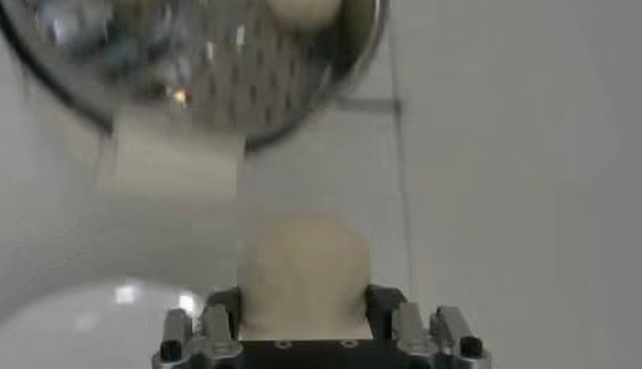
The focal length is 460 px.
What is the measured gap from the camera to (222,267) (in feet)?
1.60

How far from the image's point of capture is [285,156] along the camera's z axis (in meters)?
0.55

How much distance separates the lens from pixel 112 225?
1.441ft

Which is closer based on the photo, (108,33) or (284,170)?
(108,33)

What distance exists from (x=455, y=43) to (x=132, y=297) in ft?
1.71

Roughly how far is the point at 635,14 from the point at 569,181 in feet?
0.74

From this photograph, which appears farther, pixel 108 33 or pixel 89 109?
pixel 108 33

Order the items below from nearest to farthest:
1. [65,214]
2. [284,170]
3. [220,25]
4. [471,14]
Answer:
[220,25], [65,214], [284,170], [471,14]

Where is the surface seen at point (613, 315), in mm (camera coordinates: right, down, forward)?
(355, 161, 579)

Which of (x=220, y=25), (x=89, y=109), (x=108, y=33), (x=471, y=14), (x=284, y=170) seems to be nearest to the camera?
(x=89, y=109)

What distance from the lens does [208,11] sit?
375 mm

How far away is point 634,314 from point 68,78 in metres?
0.66

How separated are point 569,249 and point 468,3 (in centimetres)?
34.9

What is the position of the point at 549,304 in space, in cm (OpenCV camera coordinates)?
(28.3, 15.0, 58.5)

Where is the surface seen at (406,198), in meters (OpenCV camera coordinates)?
(0.112, 0.019, 0.624)

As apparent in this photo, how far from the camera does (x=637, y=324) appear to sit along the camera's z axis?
57.5cm

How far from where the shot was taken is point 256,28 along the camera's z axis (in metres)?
0.40

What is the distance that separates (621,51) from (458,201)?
0.897ft

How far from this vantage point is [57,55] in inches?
10.14

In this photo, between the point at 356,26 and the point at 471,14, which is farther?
the point at 471,14

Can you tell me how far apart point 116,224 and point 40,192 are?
0.249 ft

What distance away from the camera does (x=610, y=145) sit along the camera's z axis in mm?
599

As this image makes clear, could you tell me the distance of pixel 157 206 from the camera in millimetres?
464
